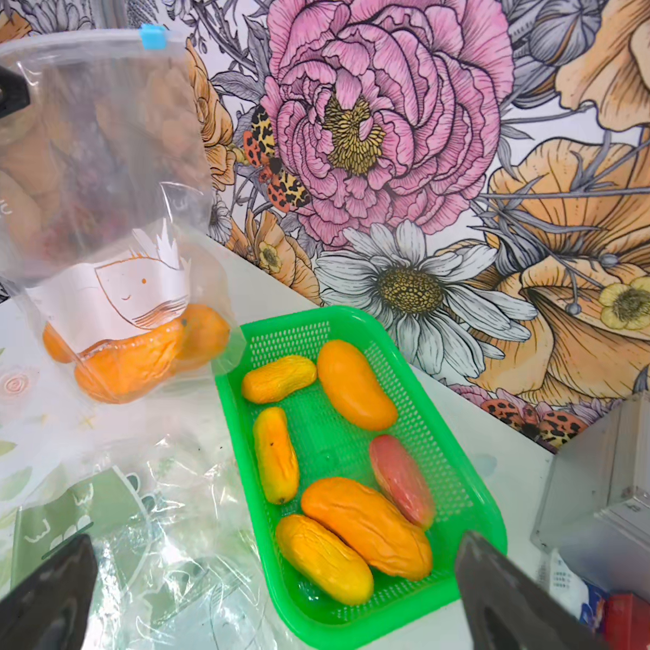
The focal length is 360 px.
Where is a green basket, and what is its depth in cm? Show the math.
Location: (462, 484)
Edge pixels: (250, 512), (442, 417)
Apparent span = sqrt((442 - 250)**2 + (512 - 417)**2) = 214 px
Physical span ~ 26.4 cm
Distance from the camera = focal length * physical span / apparent span = 360 * 26.4 / 214 = 44.4 cm
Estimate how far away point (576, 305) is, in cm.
43.8
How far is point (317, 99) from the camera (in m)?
0.508
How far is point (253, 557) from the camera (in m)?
0.444
